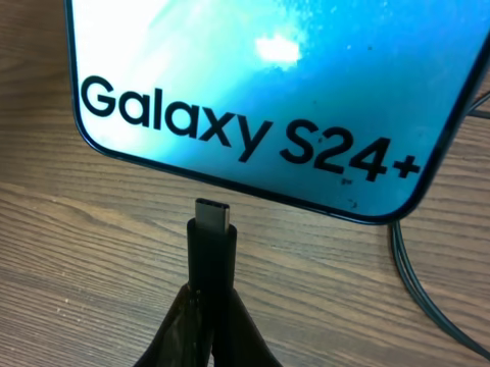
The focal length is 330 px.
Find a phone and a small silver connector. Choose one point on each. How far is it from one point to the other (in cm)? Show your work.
Phone: at (292, 101), depth ~ 5.8 cm
Small silver connector: at (212, 212), depth ~ 8.0 cm
Gap across the image ~ 2.6 cm
Depth gap = 8.0 - 5.8 = 2.2 cm
Distance = sqrt(gap across the image**2 + depth gap**2) = sqrt(2.6**2 + 2.2**2) = 3.4 cm
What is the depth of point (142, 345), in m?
0.275
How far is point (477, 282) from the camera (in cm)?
25.9
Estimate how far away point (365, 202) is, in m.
0.062
